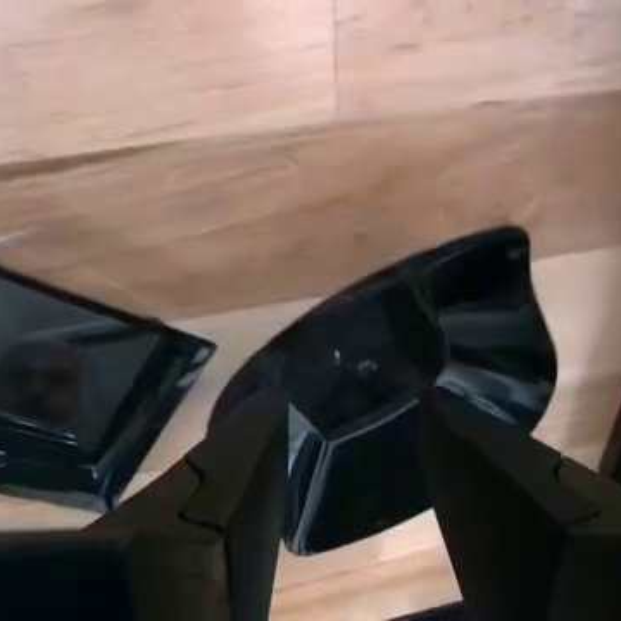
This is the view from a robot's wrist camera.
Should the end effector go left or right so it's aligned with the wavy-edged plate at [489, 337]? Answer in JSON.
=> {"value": "right"}
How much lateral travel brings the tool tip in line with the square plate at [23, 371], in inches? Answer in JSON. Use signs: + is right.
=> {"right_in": -3.1}
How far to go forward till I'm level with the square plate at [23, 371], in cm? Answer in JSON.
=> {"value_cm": 2.4}
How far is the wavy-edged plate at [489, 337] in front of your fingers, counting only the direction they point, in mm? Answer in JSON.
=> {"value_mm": 50}
